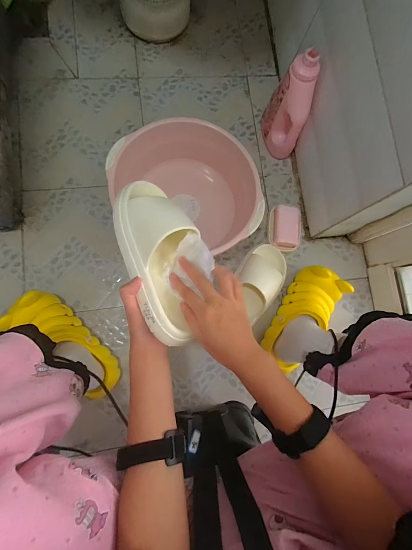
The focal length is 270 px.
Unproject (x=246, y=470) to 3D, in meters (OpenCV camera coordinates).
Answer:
(0.058, 0.281, 0.389)

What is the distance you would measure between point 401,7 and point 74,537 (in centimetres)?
74.2

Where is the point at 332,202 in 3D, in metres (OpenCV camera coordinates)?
(0.278, -0.160, 0.594)

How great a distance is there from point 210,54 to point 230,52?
0.193 ft

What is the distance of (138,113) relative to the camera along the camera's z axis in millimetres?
698

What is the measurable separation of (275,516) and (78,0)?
1.149 meters

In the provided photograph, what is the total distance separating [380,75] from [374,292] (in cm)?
46.7

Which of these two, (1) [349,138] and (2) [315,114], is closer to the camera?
(1) [349,138]

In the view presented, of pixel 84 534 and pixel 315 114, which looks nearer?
pixel 84 534

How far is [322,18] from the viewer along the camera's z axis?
554 millimetres

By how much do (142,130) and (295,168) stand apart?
406mm

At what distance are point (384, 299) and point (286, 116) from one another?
49.0 centimetres

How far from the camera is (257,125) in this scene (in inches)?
28.54

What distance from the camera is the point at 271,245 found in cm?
66.6

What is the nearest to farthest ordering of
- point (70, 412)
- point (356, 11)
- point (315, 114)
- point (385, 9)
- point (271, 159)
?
point (70, 412) < point (385, 9) < point (356, 11) < point (315, 114) < point (271, 159)

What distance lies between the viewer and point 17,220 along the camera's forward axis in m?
0.609

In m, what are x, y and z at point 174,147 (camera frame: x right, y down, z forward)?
(-0.071, -0.289, 0.613)

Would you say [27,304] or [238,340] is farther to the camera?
[27,304]

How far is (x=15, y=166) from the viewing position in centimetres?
61.5

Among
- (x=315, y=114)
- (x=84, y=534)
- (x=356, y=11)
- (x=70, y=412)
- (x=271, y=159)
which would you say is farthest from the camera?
(x=271, y=159)

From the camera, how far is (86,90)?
0.689 meters

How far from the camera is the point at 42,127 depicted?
0.657 m

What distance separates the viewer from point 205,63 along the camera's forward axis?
731 mm
